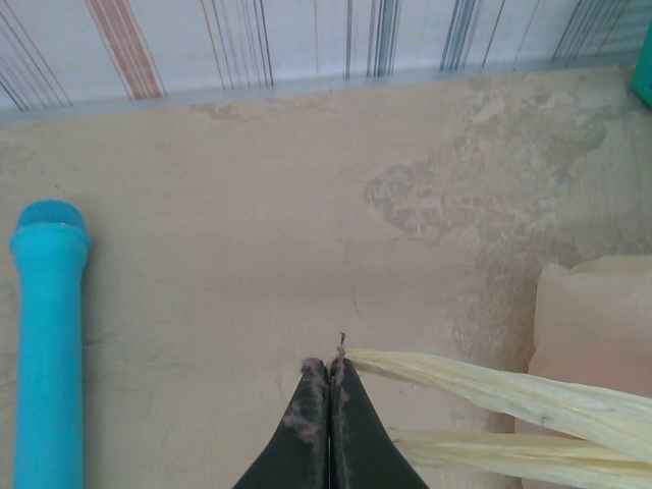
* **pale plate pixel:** pale plate not visible
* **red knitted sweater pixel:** no red knitted sweater visible
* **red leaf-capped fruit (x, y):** no red leaf-capped fruit visible
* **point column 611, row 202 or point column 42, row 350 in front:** point column 42, row 350
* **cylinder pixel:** column 46, row 346
